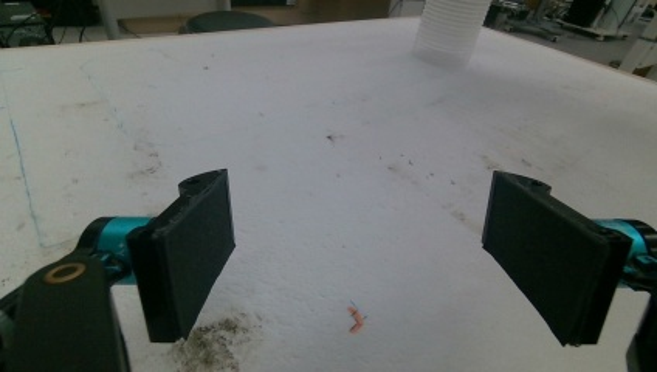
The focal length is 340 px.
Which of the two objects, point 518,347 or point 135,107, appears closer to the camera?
point 518,347

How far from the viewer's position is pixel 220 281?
0.144 meters

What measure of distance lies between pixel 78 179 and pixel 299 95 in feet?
0.574

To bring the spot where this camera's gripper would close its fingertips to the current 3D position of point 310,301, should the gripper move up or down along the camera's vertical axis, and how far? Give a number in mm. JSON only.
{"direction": "down", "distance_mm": 41}

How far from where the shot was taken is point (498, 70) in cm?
41.8

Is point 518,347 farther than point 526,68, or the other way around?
point 526,68

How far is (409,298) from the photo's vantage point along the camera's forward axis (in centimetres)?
14.8

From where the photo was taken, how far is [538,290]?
0.267 ft

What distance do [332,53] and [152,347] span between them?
0.348m

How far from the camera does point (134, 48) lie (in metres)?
0.328

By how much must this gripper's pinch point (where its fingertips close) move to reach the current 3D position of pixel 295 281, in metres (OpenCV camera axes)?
(-0.024, 0.034, 0.035)

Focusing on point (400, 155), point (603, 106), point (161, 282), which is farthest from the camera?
point (603, 106)

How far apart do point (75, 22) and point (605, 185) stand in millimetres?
2665

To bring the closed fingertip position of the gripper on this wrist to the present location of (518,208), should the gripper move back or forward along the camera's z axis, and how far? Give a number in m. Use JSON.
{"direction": "back", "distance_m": 0.023}

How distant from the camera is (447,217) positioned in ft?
0.633

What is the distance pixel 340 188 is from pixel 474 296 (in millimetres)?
92

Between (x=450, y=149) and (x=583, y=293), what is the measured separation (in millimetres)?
195

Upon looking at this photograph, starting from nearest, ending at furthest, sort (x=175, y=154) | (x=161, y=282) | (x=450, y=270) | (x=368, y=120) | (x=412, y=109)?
(x=161, y=282) < (x=450, y=270) < (x=175, y=154) < (x=368, y=120) < (x=412, y=109)

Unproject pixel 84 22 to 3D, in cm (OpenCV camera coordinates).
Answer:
(-146.8, -98.4, 200.4)

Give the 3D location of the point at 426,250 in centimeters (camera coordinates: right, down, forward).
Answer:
(5.0, 3.3, 17.2)

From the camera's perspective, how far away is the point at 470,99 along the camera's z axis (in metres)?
0.333

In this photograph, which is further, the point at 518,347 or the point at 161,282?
the point at 518,347

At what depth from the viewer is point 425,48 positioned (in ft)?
1.313

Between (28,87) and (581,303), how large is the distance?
34.1cm

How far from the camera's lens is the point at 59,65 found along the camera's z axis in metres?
0.279

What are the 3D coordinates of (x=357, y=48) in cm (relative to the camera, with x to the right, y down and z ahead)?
(3.5, -16.9, 41.3)

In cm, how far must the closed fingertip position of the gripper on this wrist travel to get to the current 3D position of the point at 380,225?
7.1
